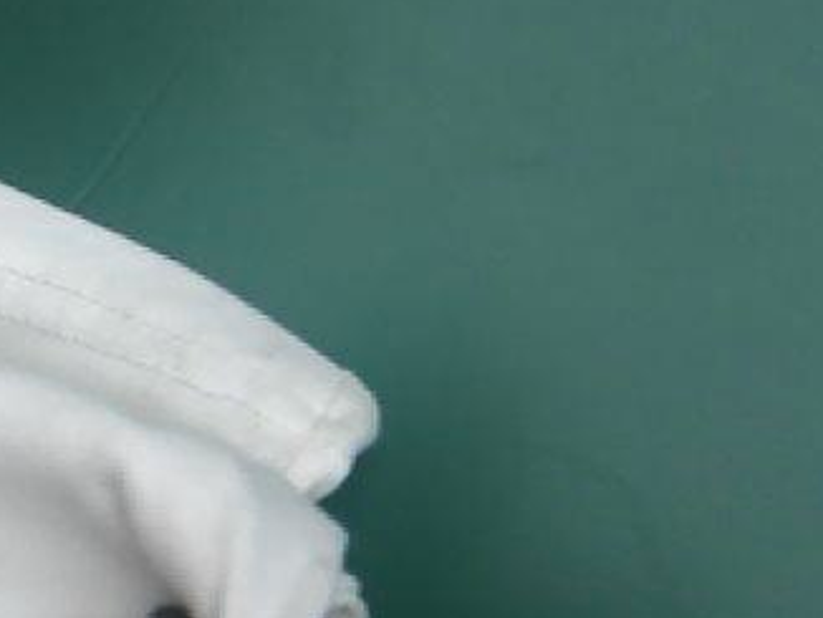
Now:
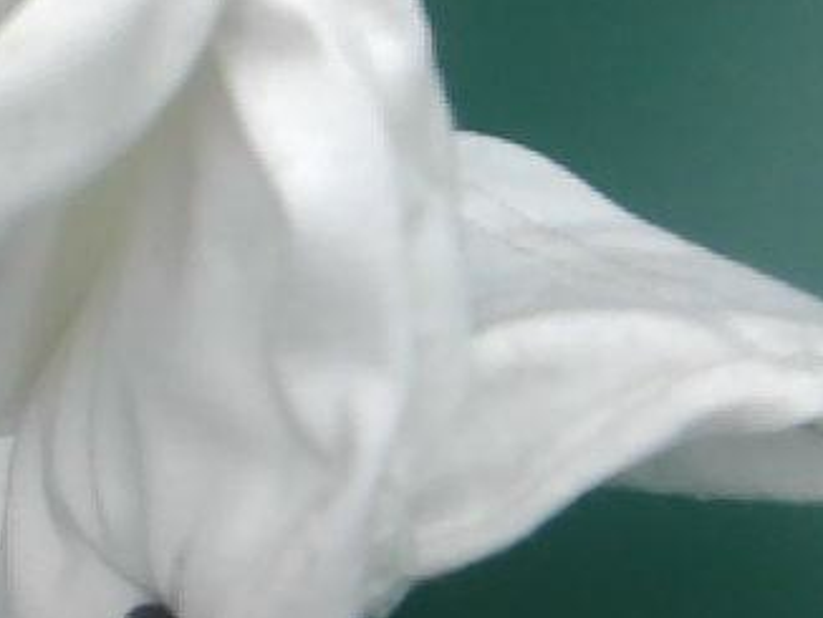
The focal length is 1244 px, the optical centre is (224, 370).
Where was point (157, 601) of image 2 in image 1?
moved
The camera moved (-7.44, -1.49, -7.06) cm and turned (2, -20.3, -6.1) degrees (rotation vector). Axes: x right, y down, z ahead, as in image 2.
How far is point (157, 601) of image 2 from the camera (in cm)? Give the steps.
Match in image 1: it moved, so can't triangulate
Estimated depth ≈ 11.7 cm
